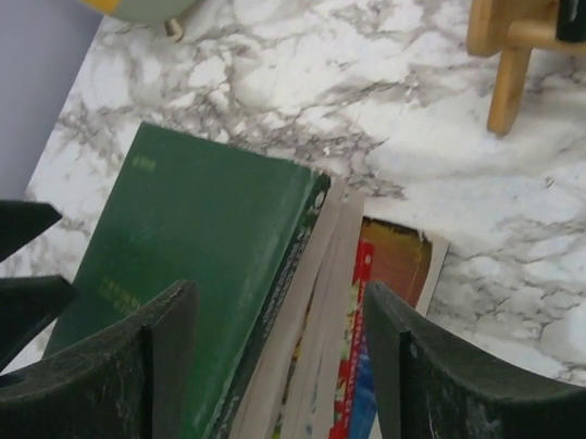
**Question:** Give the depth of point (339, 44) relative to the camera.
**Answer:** 46.0cm

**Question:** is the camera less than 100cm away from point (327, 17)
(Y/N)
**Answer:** Y

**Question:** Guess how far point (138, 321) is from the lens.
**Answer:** 10.7cm

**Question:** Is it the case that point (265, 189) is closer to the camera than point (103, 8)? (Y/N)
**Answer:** Y

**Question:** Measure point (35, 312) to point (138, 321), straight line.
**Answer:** 12.1cm

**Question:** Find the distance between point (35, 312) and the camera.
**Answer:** 20.1cm

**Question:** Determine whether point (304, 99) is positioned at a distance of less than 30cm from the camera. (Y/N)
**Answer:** N

